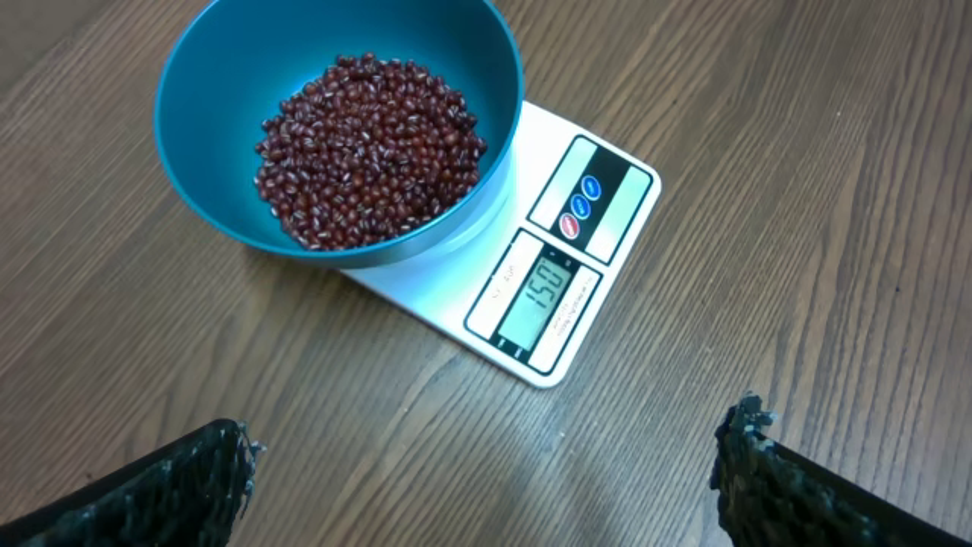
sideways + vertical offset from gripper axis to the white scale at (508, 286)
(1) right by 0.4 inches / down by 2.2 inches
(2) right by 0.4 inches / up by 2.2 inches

1

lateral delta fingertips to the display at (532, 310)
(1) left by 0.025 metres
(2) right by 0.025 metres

2

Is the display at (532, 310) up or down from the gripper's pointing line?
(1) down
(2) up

1

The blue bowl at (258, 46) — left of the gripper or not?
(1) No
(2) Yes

2

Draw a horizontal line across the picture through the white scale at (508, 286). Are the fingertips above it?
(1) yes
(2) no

2

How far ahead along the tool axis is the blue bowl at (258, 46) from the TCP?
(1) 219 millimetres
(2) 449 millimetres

1

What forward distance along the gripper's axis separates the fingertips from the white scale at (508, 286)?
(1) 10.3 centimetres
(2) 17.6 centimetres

2

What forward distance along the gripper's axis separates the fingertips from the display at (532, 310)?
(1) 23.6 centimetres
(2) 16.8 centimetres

2

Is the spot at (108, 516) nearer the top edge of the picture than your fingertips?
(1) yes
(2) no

2

